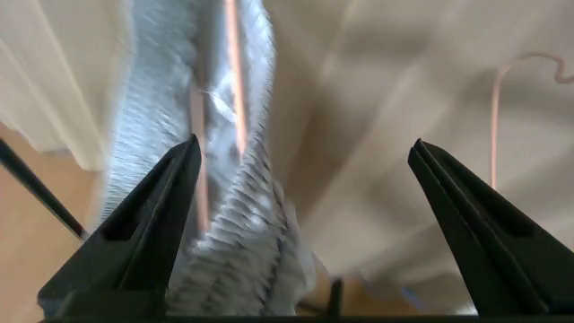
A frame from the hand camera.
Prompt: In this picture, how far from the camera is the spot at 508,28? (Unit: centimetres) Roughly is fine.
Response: About 36cm.

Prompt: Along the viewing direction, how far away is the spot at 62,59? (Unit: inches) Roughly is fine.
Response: Approximately 22in.

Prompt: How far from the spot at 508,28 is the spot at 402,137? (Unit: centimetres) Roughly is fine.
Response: I'd say 24cm.

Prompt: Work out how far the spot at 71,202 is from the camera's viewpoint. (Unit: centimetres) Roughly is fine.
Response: Approximately 100cm.

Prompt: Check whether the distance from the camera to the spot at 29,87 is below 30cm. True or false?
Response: false

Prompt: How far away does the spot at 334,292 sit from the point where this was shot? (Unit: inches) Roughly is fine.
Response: Roughly 41in.

